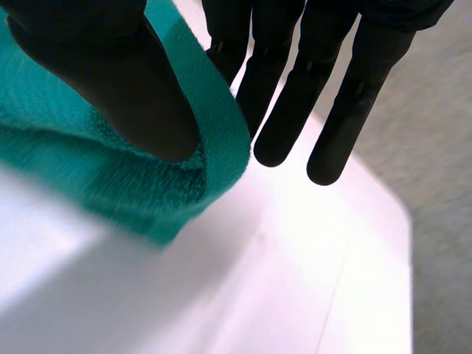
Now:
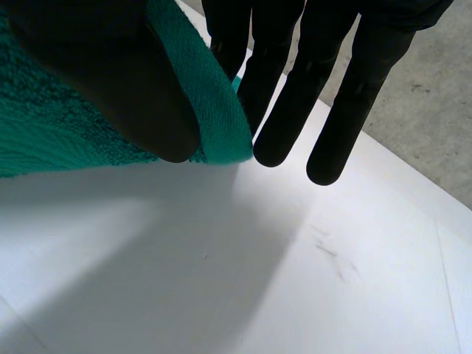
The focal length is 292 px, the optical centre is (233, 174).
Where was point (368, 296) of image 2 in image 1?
[281, 263]
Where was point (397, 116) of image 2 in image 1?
hidden
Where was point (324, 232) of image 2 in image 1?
[262, 219]
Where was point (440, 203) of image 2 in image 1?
[372, 195]
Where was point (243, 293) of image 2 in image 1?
[198, 257]
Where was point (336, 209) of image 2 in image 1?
[276, 202]
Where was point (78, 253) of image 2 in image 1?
[103, 229]
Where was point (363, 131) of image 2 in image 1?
hidden
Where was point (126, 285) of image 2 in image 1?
[130, 248]
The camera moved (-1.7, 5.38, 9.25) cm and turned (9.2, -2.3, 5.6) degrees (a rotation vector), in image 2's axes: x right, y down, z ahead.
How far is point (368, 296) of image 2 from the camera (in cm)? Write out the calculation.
In image 1: (281, 263)
Lens distortion: small
Corrected for the turn = (281, 263) rotated by (-9.2, 2.3, -5.6) degrees = (308, 312)
Disparity in x = 308 − 368 = -60 px
Pixels from centre = 308 − 233 = 75 px
Depth = (focal length × move right − pixels from centre × move ahead) / disparity = (292 × (-1.7) − 75 × 9.25) / (-60) = (-496.4 − 693.75) / (-60) = -1190.15 / (-60) = 19.8 cm
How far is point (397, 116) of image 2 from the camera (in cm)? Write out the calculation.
In image 1: hidden, so can't triangulate
Depth by eye ≈ 49.4 cm
